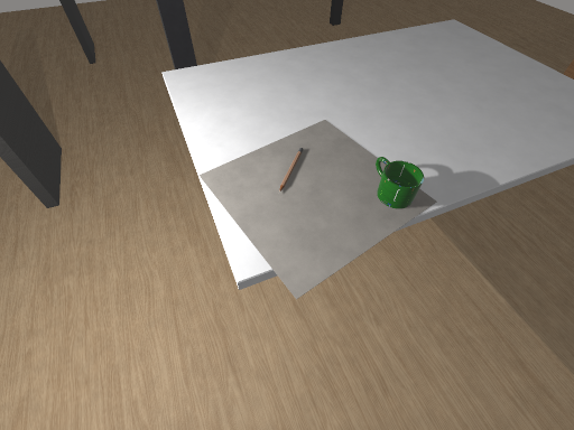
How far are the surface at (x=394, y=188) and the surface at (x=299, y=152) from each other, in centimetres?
23
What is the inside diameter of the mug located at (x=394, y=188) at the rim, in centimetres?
7
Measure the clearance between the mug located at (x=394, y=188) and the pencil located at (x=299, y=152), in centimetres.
17
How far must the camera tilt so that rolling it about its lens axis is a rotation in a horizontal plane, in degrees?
39
